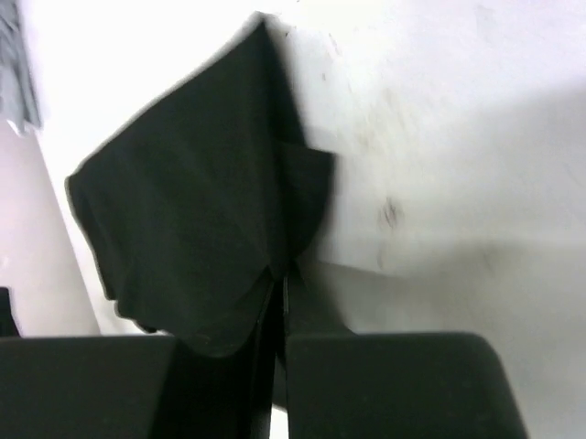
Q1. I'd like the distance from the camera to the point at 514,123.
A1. The camera is 0.085 m from the point at 514,123.

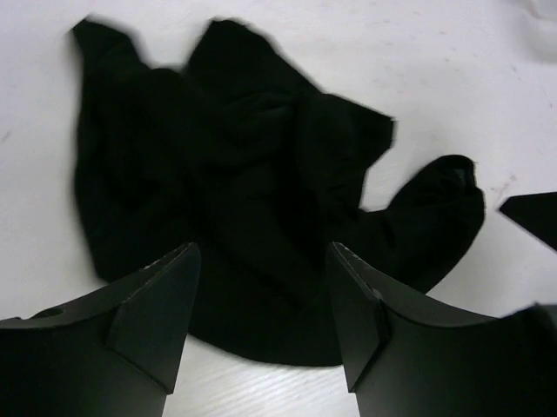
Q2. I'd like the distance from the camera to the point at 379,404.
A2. The camera is 0.082 m from the point at 379,404.

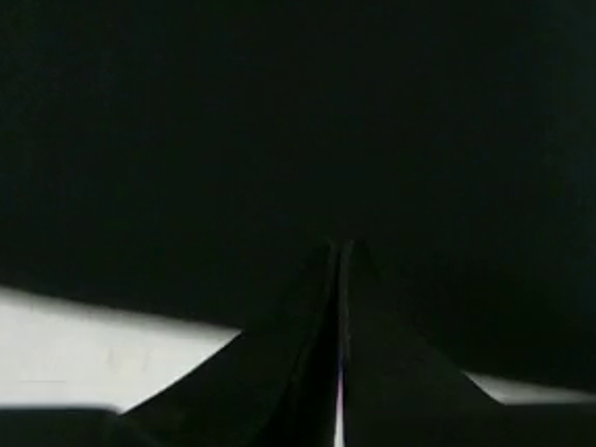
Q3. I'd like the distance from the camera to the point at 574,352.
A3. The camera is 0.216 m from the point at 574,352.

